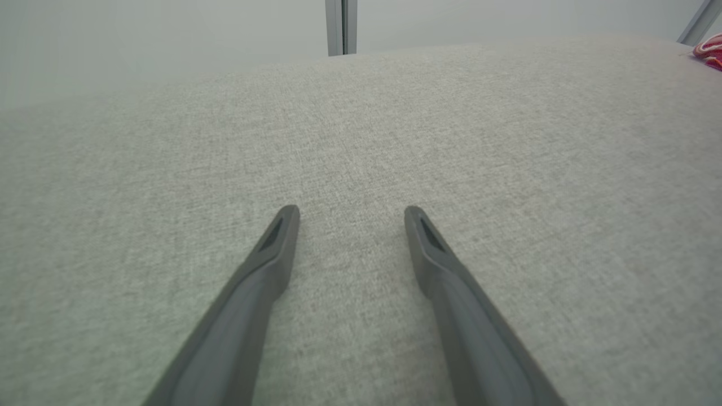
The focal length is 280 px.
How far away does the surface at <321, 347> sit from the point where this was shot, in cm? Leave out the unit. 8.0
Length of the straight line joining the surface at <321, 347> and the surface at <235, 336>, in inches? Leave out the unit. 1.1
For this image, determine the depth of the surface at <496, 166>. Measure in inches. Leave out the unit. 5.3
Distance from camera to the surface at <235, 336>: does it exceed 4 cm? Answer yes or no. yes
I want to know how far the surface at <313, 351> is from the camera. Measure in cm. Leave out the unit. 8.0
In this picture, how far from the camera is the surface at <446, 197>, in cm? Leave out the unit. 12.0
